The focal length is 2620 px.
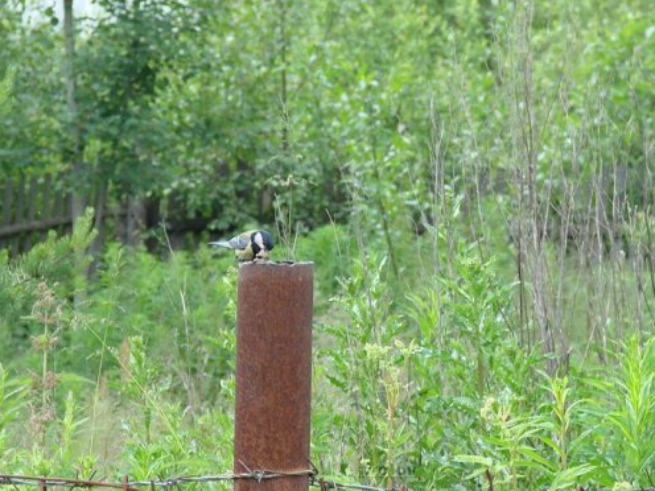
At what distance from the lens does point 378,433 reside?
25.6ft

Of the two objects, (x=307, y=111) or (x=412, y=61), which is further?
(x=412, y=61)

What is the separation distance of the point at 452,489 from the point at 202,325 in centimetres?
844

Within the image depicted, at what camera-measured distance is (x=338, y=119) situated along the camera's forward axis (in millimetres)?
23152

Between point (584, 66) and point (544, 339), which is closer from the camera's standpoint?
point (544, 339)

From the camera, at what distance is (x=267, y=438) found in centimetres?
571

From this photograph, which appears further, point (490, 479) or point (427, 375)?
point (427, 375)

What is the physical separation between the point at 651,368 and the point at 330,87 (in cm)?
1611

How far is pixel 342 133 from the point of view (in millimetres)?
21198

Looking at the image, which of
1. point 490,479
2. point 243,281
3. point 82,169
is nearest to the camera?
point 243,281

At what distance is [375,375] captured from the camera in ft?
25.6

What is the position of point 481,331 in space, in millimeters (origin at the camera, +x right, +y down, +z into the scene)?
(469, 264, 7991)

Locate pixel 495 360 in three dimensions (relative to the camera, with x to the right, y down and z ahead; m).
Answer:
(0.50, 0.34, 7.76)

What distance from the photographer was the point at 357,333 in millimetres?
7970

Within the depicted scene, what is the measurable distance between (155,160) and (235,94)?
206 cm

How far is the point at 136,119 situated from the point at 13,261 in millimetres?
7480

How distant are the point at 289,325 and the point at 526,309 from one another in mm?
4556

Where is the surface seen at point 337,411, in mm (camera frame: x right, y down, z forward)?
(34, 569, 8983)

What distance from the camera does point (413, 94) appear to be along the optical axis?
24.8m

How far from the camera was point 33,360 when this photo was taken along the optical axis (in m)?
15.6

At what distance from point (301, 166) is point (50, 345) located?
1324 cm

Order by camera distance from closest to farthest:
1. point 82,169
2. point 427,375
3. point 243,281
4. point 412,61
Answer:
1. point 243,281
2. point 427,375
3. point 82,169
4. point 412,61

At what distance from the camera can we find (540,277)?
9.36 meters
